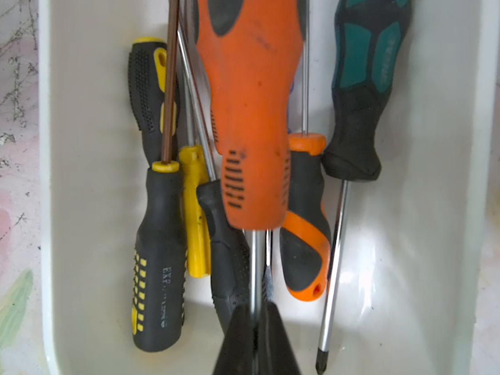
How wide do my fingers need to spread to hold the handle near column 162, row 246?
A: 2.5 centimeters B: 7.9 centimeters C: 4.5 centimeters
A
Length of the handle near column 162, row 246 (longest side)?
A: 9.3 centimeters B: 18.7 centimeters C: 13.1 centimeters
A
Of the two, the screwdriver near column 373, row 10 and the handle near column 162, row 246, which one is farther back?
A: the screwdriver B: the handle
B
how far between the screwdriver near column 373, row 10 and the handle near column 162, row 246
A: 8.5 centimeters B: 14.3 centimeters C: 5.0 centimeters D: 3.0 centimeters
B
